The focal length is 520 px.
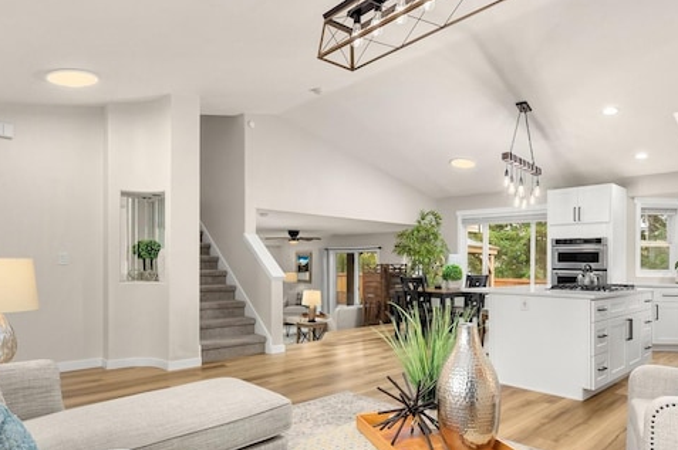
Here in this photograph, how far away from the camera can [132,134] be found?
17.4 feet

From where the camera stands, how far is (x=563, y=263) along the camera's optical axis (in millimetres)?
6751

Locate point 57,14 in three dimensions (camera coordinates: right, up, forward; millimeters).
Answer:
(-1689, 1268, 3239)

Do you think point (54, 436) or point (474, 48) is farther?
point (474, 48)

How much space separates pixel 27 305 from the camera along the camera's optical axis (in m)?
2.47

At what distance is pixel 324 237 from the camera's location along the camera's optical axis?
1153cm

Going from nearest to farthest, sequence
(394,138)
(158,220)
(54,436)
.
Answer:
1. (54,436)
2. (158,220)
3. (394,138)

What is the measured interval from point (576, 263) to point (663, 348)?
4.65 ft

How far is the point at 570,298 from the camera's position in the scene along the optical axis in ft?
13.2

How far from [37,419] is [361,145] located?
553cm

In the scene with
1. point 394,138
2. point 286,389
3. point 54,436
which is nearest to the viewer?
point 54,436

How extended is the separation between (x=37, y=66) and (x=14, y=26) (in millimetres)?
700

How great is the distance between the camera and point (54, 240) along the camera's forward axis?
16.8ft

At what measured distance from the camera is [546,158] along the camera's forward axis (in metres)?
6.48

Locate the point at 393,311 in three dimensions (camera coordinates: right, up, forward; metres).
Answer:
(0.84, -1.33, 7.95)

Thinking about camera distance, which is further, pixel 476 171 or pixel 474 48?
pixel 476 171

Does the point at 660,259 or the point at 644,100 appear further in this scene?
the point at 660,259

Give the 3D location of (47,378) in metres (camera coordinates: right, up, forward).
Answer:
(-1.26, -0.67, 2.33)

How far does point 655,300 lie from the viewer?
6.19m

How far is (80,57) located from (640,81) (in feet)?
15.3

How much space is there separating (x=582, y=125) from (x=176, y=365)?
4897mm

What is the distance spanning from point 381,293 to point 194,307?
4.87 m

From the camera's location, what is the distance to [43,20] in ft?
10.8
